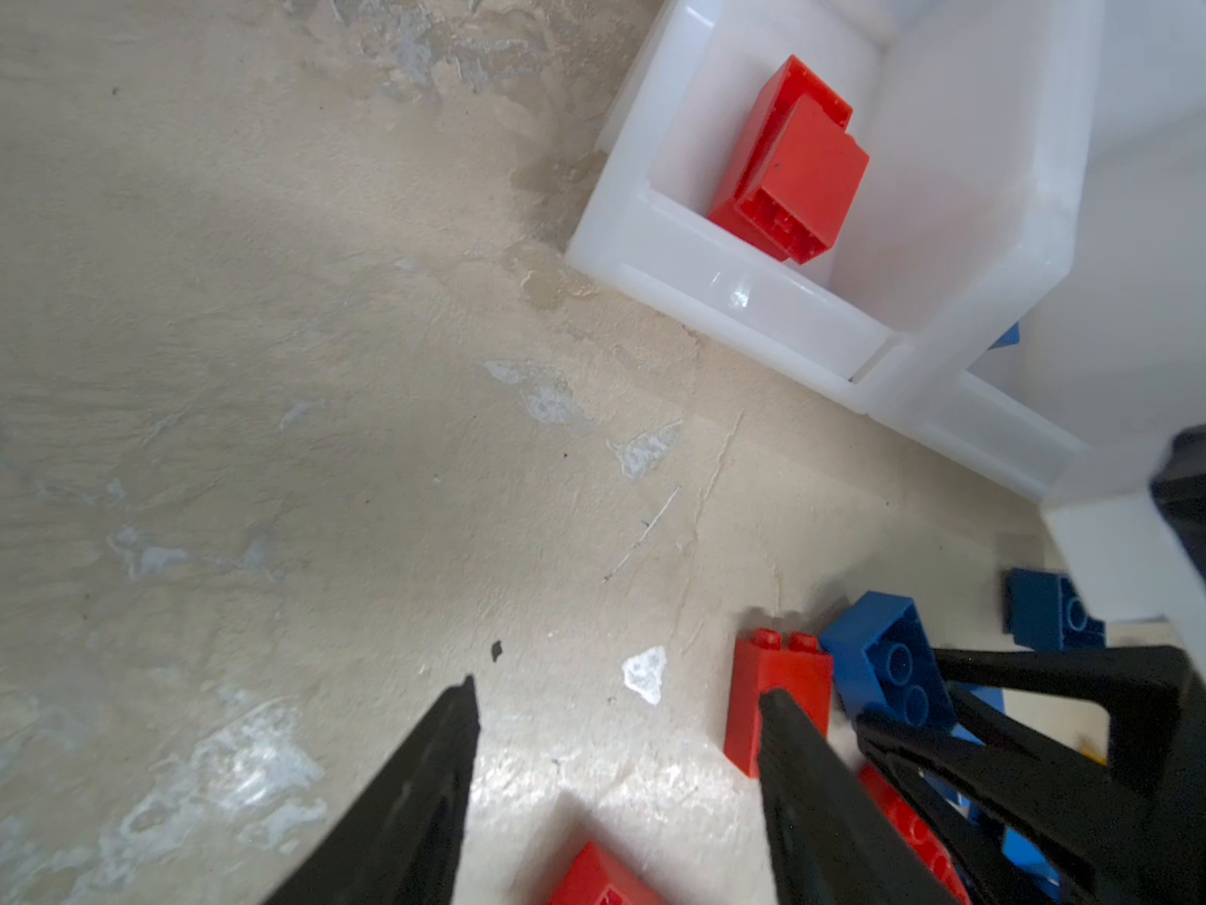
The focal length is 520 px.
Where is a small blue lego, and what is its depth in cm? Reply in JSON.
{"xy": [887, 678], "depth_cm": 18.9}
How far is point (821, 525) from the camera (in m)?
0.212
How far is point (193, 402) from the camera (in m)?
0.143
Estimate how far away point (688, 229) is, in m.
0.150
